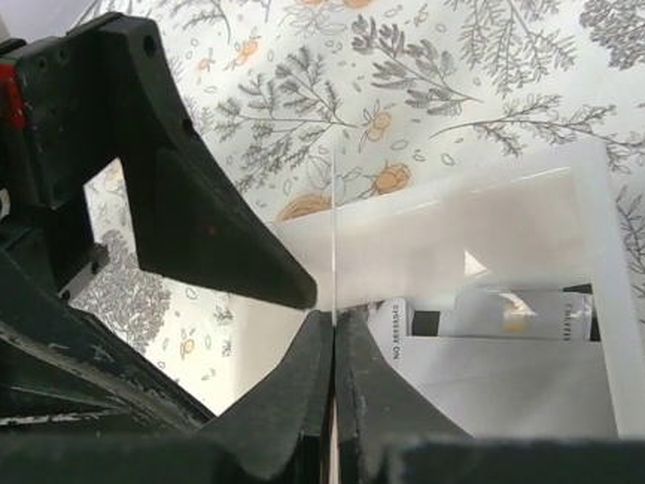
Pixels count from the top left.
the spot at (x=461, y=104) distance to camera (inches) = 12.7
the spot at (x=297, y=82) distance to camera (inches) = 15.7
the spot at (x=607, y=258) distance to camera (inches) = 7.0
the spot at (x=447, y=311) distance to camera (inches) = 10.8
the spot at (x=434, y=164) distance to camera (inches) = 12.6
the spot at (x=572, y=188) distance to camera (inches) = 7.7
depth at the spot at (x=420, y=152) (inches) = 12.8
